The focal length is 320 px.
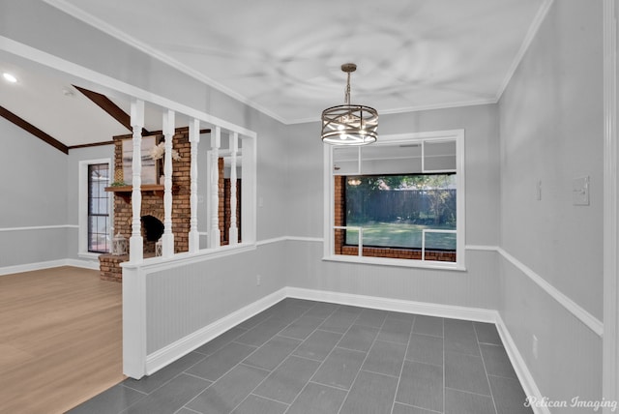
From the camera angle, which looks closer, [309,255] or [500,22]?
[500,22]

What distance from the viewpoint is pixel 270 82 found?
128 inches

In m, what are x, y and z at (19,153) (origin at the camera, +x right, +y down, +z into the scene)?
(-5.60, -1.04, 6.20)

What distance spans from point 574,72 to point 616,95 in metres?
0.51

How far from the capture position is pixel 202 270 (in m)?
3.13

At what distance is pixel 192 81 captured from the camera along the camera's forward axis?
3008 millimetres

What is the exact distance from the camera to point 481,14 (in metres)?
2.11

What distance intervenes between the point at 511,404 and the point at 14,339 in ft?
14.3

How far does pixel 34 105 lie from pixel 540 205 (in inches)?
296

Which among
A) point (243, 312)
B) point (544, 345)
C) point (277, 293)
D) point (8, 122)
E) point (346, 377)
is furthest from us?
point (8, 122)

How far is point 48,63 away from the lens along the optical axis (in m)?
1.90

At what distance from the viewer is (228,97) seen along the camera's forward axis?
3.49 metres

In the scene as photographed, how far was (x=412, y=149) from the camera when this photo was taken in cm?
444

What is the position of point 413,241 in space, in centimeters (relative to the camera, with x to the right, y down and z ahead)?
(149, 49, 459)

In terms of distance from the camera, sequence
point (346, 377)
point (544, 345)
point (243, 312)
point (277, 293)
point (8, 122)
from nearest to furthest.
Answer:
point (544, 345) → point (346, 377) → point (243, 312) → point (277, 293) → point (8, 122)

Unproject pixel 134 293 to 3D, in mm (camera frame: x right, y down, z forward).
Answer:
(-1343, 666, 2467)

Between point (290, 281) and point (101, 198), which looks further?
point (101, 198)

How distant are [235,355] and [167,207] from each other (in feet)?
4.73

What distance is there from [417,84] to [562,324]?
2.47 m

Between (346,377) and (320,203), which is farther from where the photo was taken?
(320,203)

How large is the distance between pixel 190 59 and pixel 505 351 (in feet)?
12.5

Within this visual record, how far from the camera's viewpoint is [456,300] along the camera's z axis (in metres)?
3.87

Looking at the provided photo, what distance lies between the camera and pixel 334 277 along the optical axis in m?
4.45
